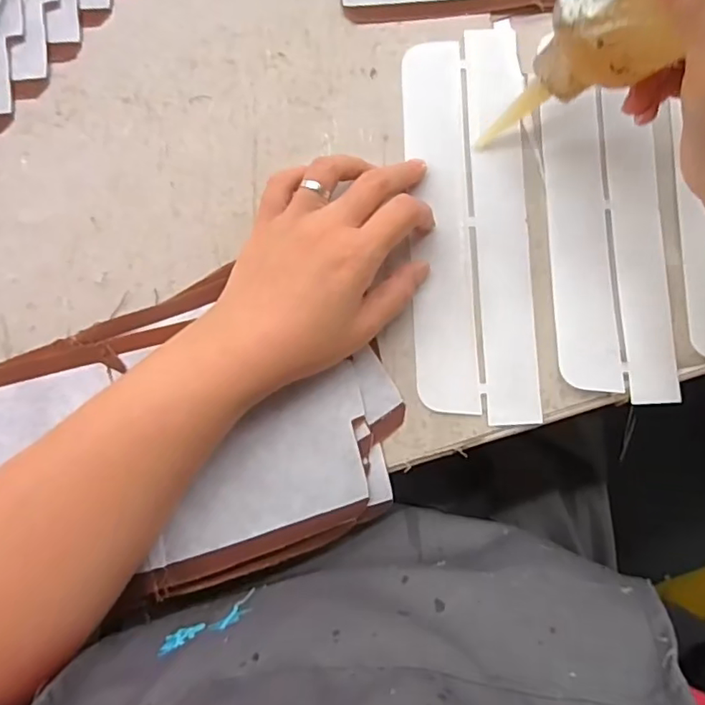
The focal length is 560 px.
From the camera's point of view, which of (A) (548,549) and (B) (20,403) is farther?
(B) (20,403)

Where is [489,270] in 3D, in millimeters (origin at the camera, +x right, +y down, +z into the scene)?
(81, -48, 314)

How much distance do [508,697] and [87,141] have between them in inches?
12.79

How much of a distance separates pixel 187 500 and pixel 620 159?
12.11 inches

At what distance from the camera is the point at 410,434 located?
0.31m

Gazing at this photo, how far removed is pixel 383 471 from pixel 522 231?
0.16 meters

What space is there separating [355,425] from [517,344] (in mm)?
102

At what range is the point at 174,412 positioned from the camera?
0.834 ft

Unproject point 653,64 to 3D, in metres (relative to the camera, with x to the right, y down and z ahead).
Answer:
(0.140, -0.134, 0.239)

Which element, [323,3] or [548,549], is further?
[323,3]

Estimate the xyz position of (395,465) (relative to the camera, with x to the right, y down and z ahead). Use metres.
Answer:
(0.025, 0.059, 0.309)

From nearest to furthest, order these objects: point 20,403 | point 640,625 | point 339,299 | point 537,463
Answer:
point 640,625 → point 339,299 → point 20,403 → point 537,463

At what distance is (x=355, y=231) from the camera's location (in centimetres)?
27.0

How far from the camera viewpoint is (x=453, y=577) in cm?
24.2

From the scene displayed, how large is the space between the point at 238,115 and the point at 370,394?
174mm

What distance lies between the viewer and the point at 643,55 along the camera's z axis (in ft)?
0.78

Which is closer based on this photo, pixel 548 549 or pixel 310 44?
pixel 548 549

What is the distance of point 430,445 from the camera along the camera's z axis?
31.0 centimetres

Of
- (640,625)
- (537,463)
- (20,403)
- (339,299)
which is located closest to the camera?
(640,625)

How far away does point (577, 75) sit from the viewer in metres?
0.26

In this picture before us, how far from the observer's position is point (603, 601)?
0.730 feet

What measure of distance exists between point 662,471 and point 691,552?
15.4cm

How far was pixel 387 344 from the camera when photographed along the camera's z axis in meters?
0.31
